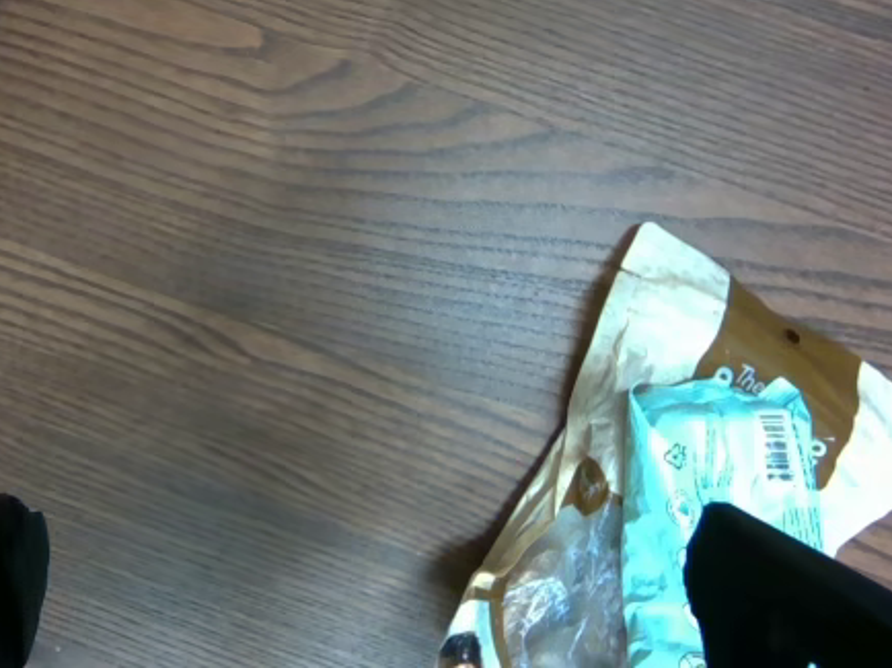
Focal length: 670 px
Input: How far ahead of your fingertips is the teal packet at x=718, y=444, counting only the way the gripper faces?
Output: approximately 5 inches
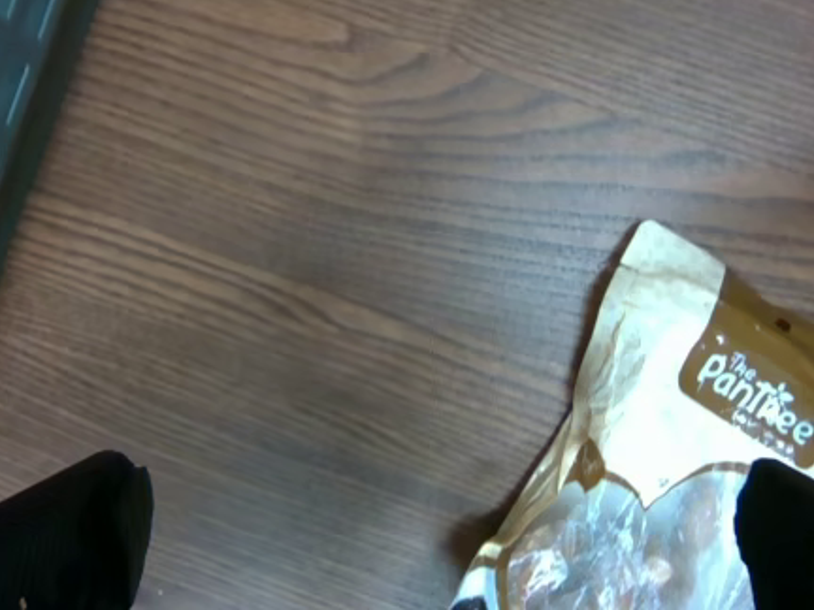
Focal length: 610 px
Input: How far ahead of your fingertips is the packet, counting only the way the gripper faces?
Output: approximately 6 inches
